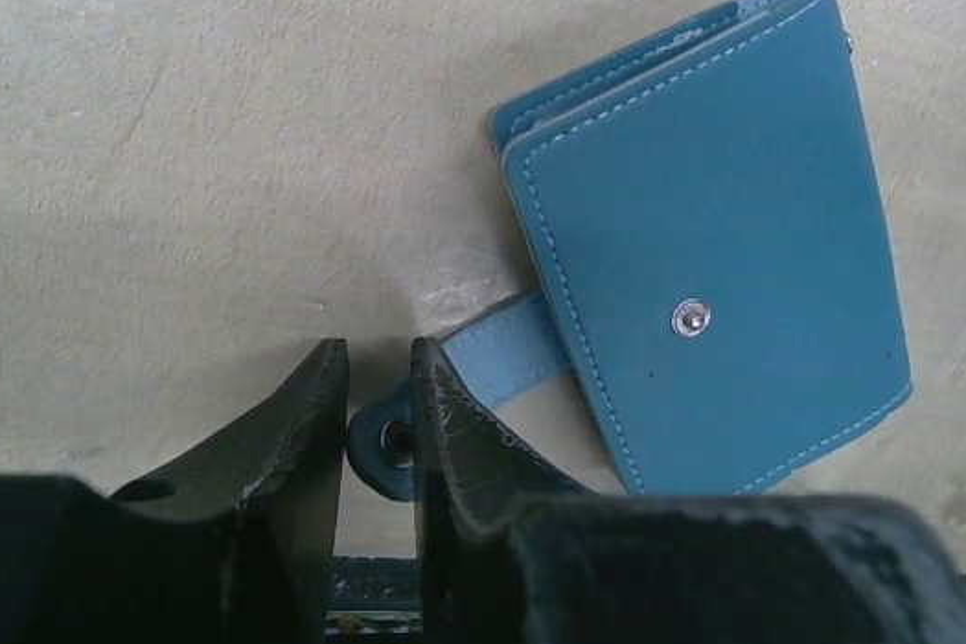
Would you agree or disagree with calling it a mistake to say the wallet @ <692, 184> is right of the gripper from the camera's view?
Disagree
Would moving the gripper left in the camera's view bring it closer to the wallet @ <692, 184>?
No
